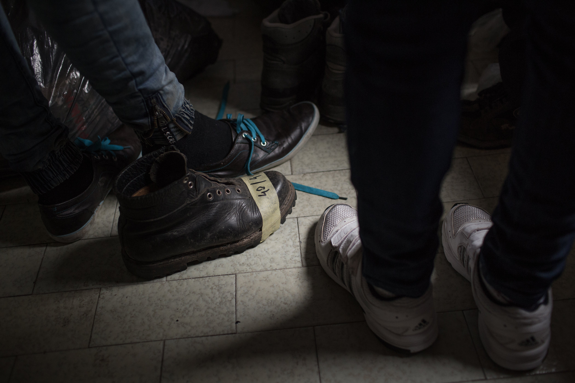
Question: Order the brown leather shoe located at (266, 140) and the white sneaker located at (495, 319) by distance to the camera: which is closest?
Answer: white sneaker

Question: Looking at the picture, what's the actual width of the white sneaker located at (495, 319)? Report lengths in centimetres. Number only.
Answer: 8.9

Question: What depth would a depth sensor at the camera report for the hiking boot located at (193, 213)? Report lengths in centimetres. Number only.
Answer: 63.5

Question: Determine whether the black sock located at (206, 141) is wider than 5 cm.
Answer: yes

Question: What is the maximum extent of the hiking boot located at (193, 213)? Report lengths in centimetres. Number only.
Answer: 25.6

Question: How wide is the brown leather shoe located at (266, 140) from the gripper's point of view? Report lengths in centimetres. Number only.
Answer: 9.8

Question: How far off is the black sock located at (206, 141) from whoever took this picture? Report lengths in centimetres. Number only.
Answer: 74.9

